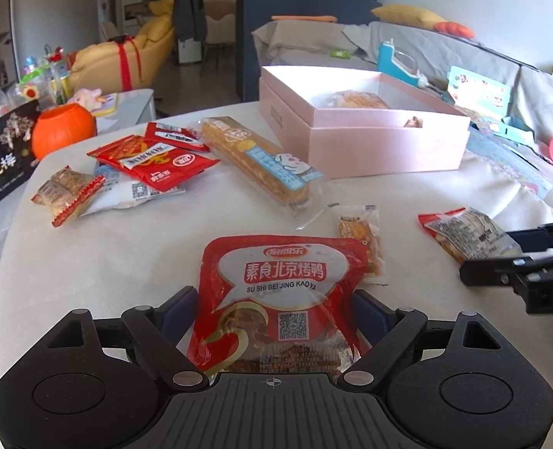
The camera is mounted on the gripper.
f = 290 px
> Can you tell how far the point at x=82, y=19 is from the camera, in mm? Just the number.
2722
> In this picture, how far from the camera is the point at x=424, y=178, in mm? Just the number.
273
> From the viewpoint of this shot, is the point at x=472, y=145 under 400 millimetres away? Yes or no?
no
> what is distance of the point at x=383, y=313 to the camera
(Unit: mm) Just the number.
101
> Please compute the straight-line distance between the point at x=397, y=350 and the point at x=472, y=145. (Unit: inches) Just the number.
27.7
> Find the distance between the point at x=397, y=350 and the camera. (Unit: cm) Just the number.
7.0
